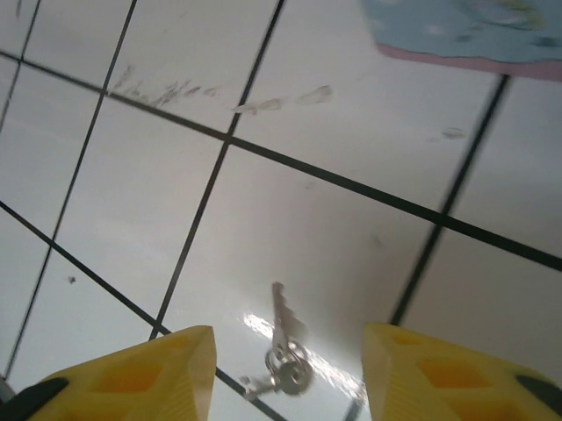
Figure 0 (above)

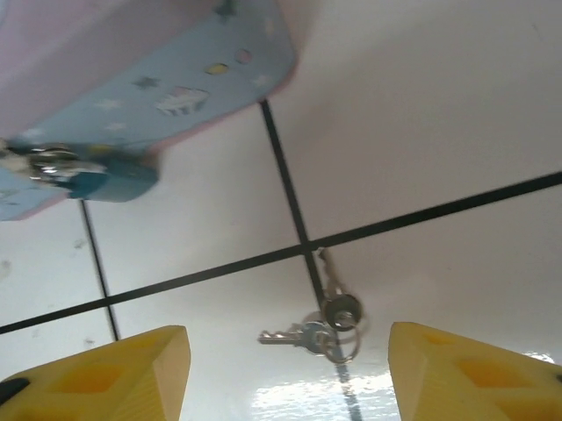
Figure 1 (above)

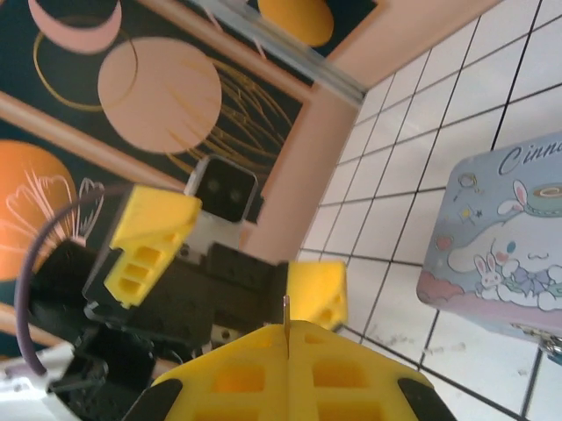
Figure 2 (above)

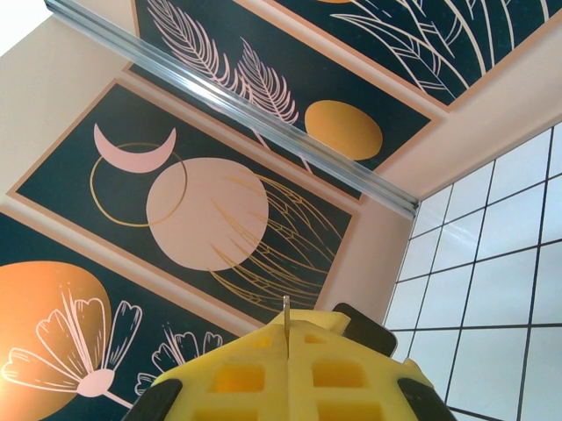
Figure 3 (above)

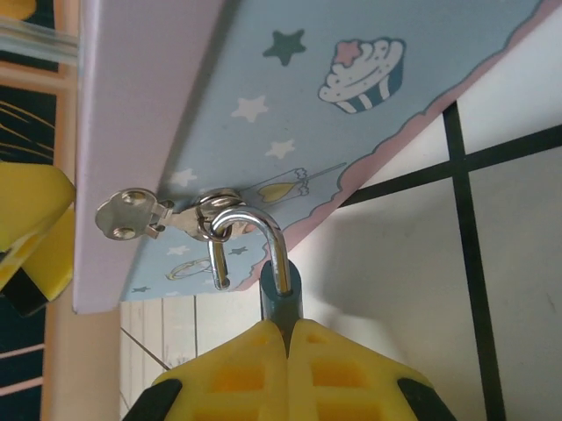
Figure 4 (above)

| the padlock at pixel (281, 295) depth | 9.6 centimetres |
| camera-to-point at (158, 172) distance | 7.8 centimetres |
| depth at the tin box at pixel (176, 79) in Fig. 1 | 9.6 centimetres |
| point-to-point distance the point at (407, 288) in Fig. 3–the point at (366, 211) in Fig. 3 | 23.7 centimetres |
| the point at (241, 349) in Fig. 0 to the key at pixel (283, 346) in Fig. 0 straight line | 2.0 centimetres |
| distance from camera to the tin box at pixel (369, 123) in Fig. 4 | 8.1 centimetres |
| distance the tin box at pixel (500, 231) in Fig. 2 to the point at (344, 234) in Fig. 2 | 36.1 centimetres |
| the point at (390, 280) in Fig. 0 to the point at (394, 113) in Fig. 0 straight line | 6.3 centimetres |
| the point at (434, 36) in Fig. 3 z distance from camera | 49.6 centimetres |
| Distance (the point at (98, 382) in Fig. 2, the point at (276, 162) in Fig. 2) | 61.5 centimetres |
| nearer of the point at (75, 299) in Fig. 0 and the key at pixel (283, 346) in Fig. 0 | The key at pixel (283, 346) in Fig. 0 |
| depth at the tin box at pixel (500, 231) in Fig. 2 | 23.0 centimetres |
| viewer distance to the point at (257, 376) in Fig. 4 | 7.0 centimetres |
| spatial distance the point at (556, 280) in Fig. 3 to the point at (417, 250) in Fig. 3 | 30.6 centimetres |
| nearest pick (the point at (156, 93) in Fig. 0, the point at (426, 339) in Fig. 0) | The point at (426, 339) in Fig. 0 |
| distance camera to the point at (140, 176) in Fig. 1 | 14.0 centimetres |
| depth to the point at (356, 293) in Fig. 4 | 10.6 centimetres |
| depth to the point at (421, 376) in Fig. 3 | 6.4 centimetres |
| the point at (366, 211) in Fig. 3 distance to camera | 81.8 centimetres |
